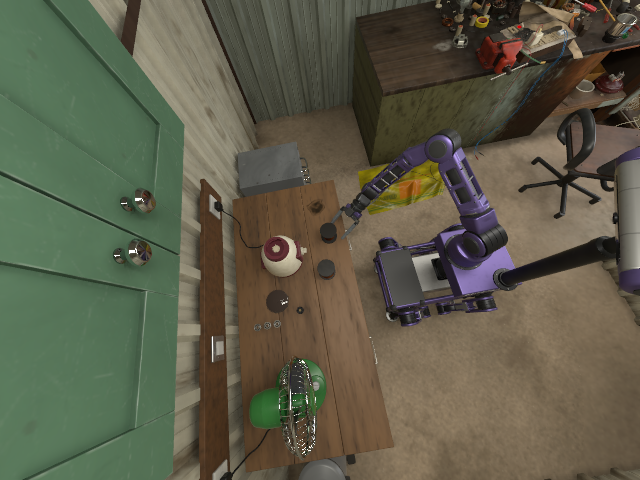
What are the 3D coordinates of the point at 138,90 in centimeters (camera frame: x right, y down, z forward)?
(-29.3, -24.1, 39.6)

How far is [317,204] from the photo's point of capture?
4.249 feet

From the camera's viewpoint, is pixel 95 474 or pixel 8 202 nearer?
pixel 8 202

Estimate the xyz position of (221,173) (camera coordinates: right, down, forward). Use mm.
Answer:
(-545, -368, 1359)

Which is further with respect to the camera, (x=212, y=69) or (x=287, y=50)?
(x=287, y=50)

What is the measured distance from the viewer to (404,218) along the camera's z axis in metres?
2.039

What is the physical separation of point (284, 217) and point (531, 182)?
6.977 feet

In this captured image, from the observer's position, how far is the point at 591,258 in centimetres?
61.7

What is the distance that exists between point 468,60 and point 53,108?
2042 millimetres

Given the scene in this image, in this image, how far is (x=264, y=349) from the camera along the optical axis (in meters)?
1.073

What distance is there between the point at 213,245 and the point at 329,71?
78.49 inches

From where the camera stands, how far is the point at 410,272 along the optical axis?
1.337 metres

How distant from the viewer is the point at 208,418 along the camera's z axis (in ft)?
2.483

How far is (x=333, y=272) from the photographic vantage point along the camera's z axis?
1.083 m

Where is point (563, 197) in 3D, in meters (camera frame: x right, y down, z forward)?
(1.871, -0.327, 1.889)

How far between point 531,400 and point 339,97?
2.830 metres

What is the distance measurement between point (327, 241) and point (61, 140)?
1.012 meters

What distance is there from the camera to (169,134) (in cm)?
46.3

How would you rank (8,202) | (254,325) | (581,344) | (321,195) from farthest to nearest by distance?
(581,344), (321,195), (254,325), (8,202)

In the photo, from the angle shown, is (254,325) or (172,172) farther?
(254,325)

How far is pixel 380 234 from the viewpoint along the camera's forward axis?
2009mm

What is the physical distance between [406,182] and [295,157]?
3.460 ft

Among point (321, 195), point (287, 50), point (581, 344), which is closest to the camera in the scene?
point (321, 195)
